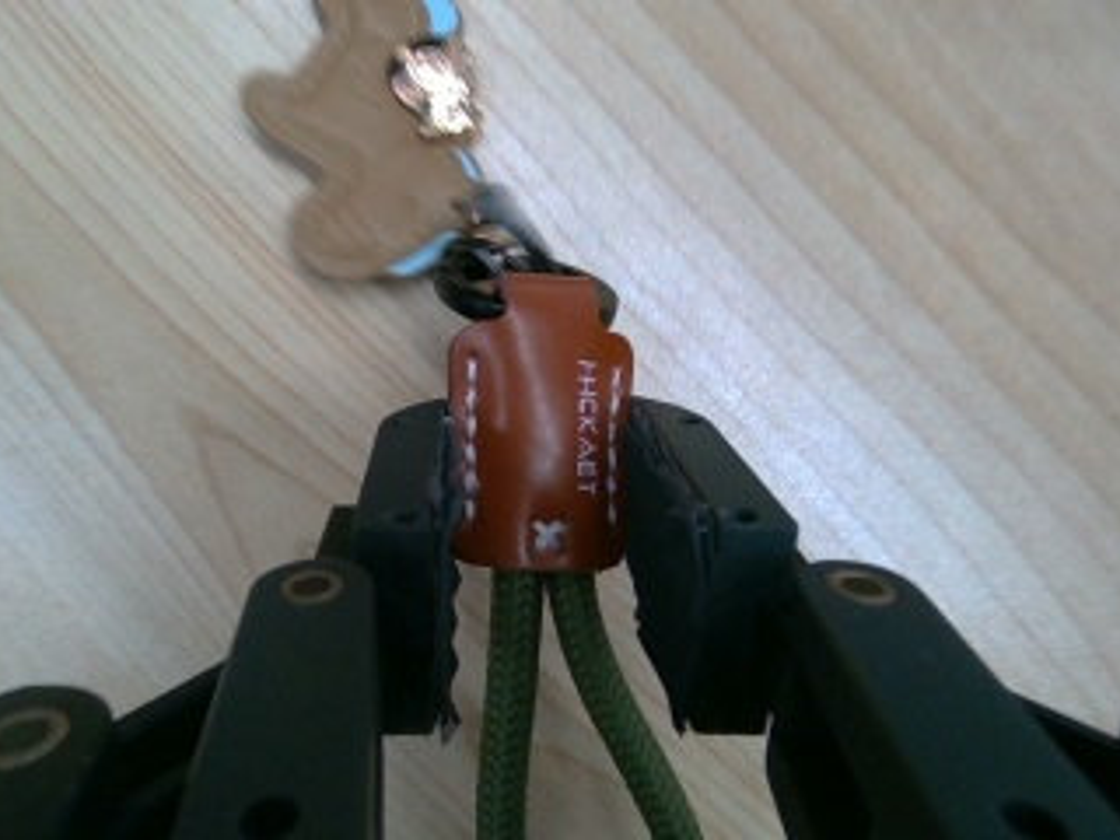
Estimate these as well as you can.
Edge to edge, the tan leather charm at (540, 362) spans 2.2 cm.
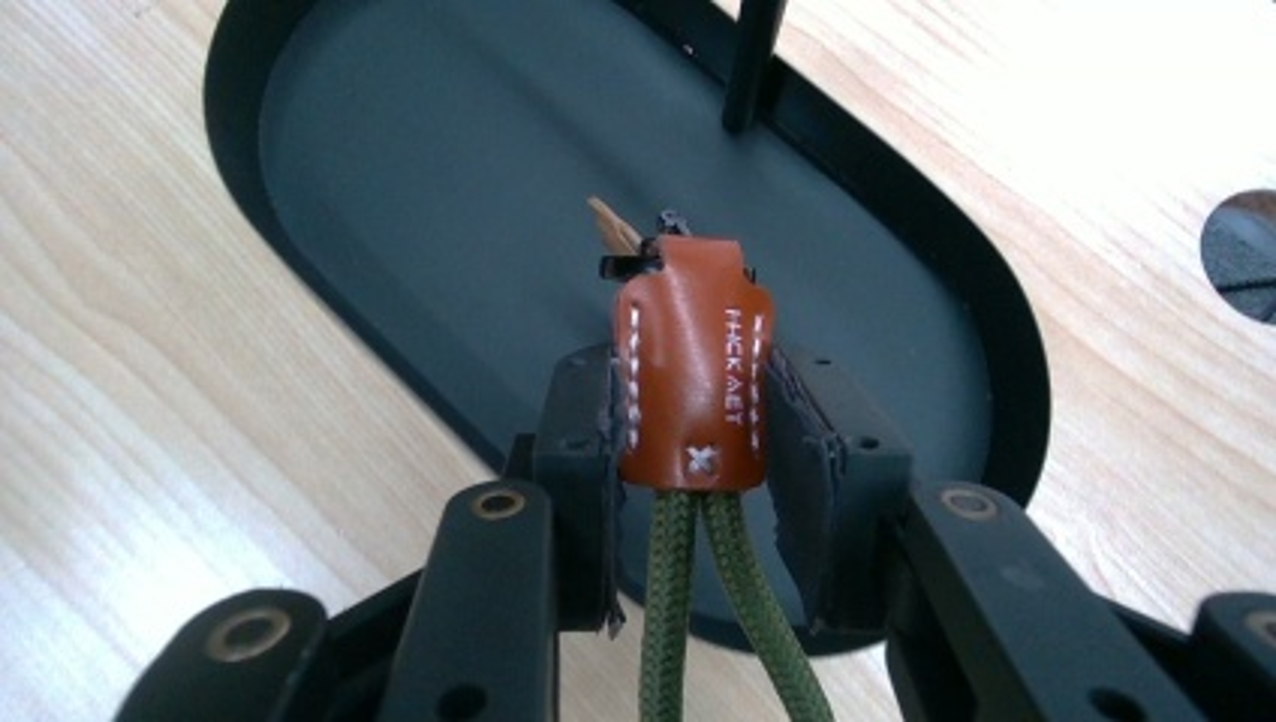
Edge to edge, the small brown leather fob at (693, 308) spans 2.1 cm.
